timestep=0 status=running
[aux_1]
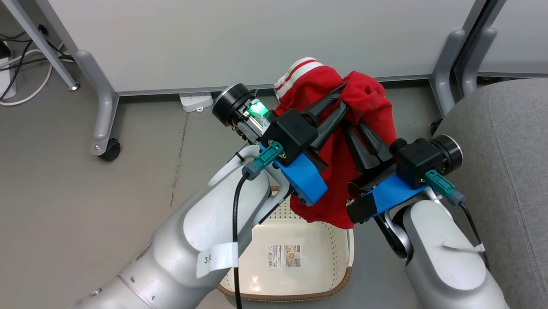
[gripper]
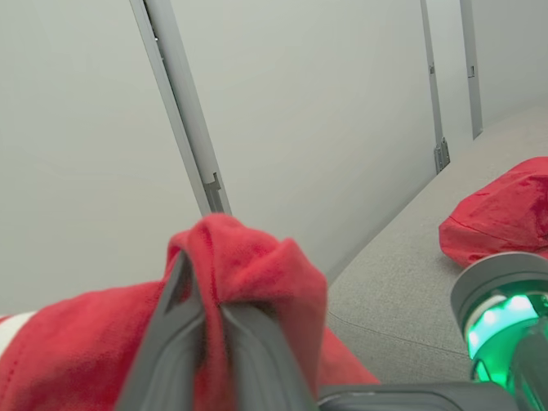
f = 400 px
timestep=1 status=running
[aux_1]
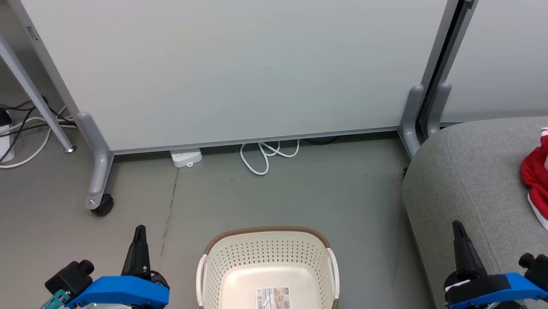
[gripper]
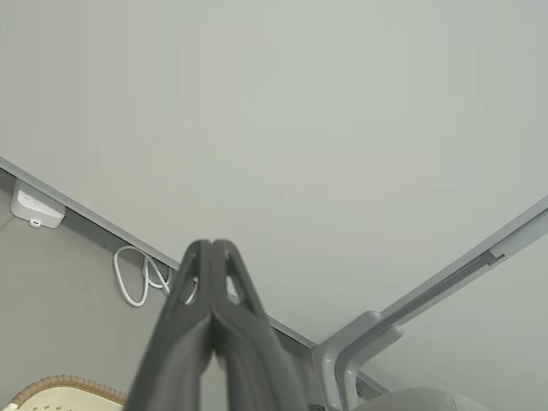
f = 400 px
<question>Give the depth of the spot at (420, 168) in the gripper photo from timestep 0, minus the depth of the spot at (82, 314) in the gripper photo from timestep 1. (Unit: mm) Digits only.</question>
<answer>879</answer>
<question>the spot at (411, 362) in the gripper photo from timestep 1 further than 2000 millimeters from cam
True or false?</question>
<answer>False.</answer>
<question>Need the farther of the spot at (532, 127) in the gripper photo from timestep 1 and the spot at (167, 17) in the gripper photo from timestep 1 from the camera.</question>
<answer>spot at (532, 127) in the gripper photo from timestep 1</answer>
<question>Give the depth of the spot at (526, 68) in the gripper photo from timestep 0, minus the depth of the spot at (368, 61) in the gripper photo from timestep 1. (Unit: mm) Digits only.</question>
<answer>728</answer>
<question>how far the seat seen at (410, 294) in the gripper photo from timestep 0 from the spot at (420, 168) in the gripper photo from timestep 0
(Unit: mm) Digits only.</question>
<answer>1098</answer>
